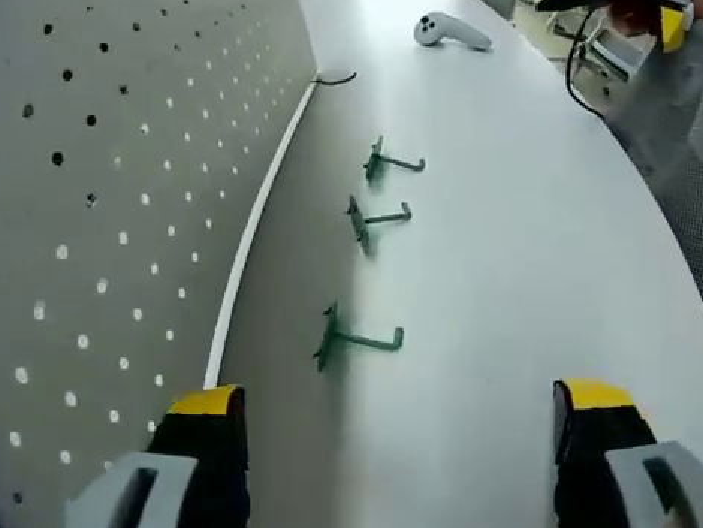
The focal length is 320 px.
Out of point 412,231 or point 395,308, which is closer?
point 395,308

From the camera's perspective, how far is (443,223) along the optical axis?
0.215 metres

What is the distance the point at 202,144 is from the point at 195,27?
0.269 feet

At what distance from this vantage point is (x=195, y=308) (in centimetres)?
17.7

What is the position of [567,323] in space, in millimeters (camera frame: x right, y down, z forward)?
(128, 39, 155)

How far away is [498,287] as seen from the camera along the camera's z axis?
0.180 meters

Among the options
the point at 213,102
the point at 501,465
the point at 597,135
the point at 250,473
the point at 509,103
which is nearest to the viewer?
the point at 501,465

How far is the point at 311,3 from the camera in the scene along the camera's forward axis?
878 millimetres

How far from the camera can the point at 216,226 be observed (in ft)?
0.659

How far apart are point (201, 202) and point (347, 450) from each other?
0.168m

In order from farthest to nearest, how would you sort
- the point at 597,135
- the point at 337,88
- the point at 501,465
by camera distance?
the point at 337,88, the point at 597,135, the point at 501,465

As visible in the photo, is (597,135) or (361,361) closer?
(361,361)

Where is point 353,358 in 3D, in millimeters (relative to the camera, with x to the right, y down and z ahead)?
(0, 54, 177)

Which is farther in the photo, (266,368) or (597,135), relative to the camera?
(597,135)

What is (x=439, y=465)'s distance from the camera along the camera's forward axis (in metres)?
0.134

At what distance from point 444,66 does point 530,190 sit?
25.7cm

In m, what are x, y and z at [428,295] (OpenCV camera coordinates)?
(0.046, 0.019, 0.188)

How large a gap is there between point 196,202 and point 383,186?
0.143 metres

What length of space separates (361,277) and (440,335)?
64mm

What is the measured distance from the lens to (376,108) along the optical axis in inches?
12.53

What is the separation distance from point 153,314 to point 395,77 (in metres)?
0.379

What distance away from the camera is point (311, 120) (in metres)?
0.329

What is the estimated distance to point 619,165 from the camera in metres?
0.208
